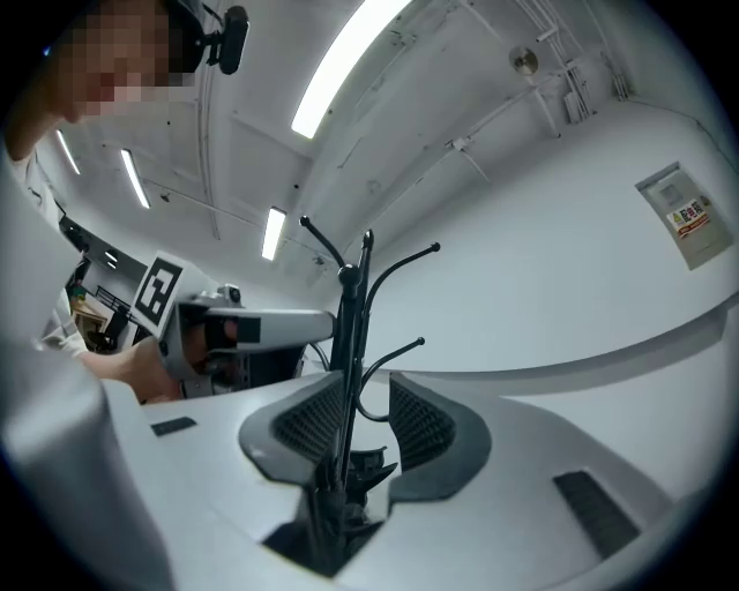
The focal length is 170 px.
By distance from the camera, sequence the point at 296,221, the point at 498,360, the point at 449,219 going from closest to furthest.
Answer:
1. the point at 498,360
2. the point at 449,219
3. the point at 296,221

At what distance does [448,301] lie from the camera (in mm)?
1256

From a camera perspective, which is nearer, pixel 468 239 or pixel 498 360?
pixel 498 360

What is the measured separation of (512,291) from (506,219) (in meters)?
0.541

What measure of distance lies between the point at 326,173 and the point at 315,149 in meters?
0.298

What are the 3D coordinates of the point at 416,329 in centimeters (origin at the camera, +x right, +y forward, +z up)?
(40.1, 143.4, -33.3)

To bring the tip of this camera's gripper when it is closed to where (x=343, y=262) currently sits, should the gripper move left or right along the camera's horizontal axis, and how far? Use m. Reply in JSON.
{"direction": "left", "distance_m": 0.046}

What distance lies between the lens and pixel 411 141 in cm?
132.6

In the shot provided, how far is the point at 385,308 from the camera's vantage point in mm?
1912

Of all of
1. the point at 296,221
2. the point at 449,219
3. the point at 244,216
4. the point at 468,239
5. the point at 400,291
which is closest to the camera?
the point at 468,239

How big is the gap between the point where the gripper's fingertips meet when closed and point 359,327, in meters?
0.216

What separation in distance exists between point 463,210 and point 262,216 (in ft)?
9.470

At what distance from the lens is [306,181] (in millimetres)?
1722

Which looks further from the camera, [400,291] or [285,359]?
[400,291]

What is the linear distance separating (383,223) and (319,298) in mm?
2507

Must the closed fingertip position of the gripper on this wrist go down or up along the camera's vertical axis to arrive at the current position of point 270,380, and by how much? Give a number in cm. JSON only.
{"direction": "down", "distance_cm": 3.8}

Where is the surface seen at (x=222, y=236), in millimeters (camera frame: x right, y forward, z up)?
(-3110, 2990, 1151)

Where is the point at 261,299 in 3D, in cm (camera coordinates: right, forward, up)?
(-221.2, 327.9, -19.2)

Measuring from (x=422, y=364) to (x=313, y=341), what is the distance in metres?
1.312

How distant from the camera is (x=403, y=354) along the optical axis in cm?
144.7

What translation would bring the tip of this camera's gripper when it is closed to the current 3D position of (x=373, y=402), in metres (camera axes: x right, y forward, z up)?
(0.056, 1.555, -1.130)

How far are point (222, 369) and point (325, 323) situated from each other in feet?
0.373

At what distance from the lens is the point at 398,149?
1422mm

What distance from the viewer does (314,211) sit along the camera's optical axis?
2.252 meters

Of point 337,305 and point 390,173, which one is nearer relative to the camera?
point 390,173

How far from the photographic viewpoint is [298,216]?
2.182m

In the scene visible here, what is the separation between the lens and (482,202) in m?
1.227
